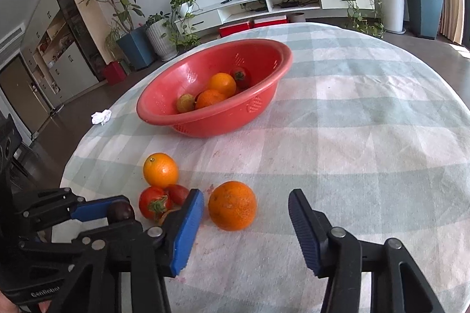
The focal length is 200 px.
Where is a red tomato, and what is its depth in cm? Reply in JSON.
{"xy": [154, 202], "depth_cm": 15.5}
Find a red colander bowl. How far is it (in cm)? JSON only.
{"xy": [266, 59], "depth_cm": 25.9}
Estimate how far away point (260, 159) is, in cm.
19.2
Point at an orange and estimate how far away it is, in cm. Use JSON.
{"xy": [231, 202], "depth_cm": 13.4}
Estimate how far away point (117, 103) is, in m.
0.416
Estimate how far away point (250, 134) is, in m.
0.217
